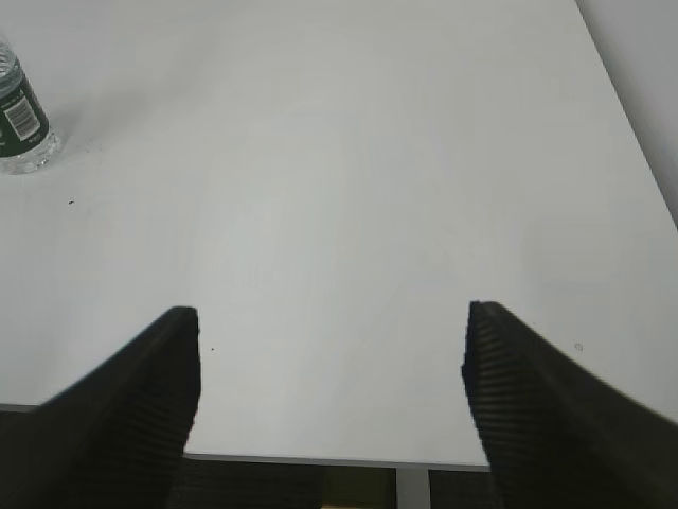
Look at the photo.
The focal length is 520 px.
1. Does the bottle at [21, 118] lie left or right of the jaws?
Left.
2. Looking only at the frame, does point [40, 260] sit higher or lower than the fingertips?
Higher.
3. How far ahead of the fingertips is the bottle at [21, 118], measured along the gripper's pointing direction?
12.3 inches.
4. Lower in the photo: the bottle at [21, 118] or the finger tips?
The finger tips.
